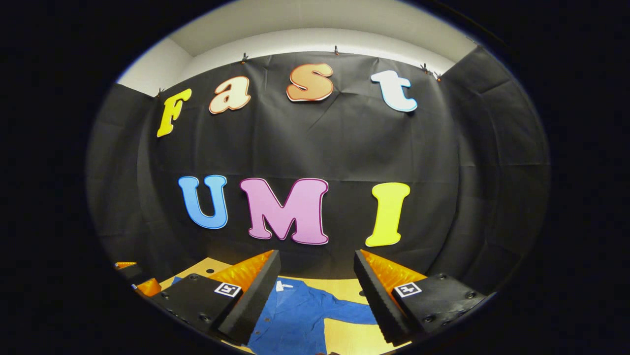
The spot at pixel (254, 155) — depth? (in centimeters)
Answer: Approx. 58.4 cm.
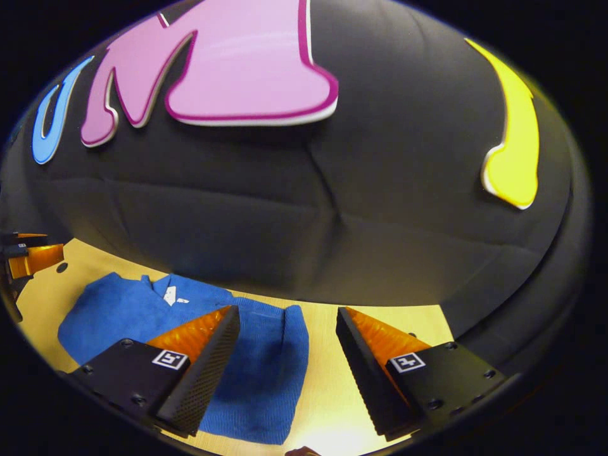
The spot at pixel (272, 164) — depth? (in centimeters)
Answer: Approx. 15.0 cm.
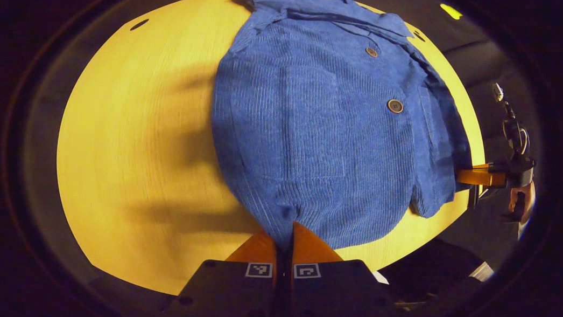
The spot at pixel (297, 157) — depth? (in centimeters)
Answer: Approx. 16.0 cm.
